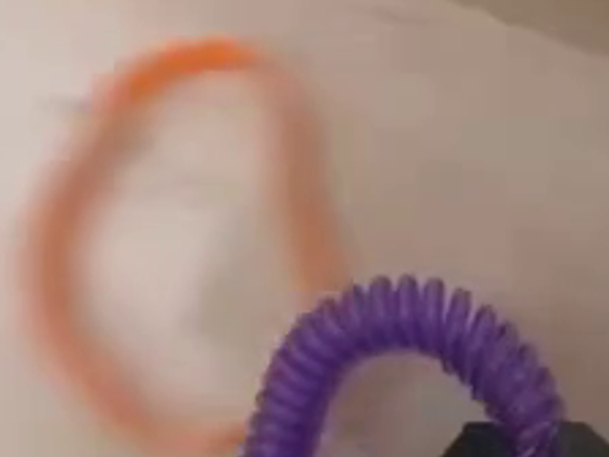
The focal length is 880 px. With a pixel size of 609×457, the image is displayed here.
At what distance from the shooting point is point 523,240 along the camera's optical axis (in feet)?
0.44

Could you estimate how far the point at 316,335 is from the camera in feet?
0.40

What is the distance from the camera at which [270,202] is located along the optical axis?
0.482ft

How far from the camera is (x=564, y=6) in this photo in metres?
0.14

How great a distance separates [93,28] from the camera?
16.2 cm

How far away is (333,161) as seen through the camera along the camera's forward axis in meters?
0.14

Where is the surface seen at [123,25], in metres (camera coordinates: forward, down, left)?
(0.160, -0.034, 0.030)

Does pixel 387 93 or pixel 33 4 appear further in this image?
pixel 33 4

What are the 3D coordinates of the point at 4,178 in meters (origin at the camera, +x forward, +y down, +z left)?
(0.162, -0.008, 0.050)

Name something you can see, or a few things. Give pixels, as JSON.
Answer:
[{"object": "purple coiled ring", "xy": [381, 398]}, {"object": "orange band", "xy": [150, 221]}]

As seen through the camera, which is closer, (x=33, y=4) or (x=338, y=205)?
(x=338, y=205)

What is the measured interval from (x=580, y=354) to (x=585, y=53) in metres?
0.05

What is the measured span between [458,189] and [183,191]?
0.150 ft

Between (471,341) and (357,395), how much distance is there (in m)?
0.03

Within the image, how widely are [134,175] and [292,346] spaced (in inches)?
1.84

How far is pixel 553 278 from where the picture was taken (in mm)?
131

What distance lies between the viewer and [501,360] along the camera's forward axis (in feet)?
0.37

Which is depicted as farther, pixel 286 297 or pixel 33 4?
pixel 33 4
